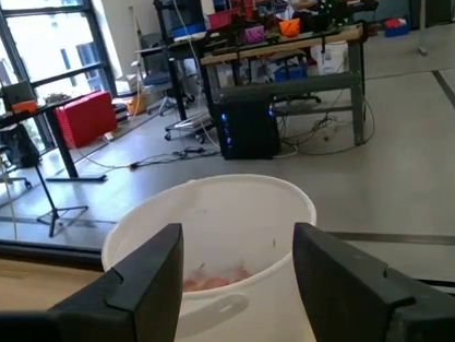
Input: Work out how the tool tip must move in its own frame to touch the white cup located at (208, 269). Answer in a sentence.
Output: Using the gripper's own axes, the move from the fingertips to the white cup located at (208, 269) is 0.012 m left, 0.121 m down and 0.156 m forward.
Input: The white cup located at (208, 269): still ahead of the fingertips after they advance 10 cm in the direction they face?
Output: yes
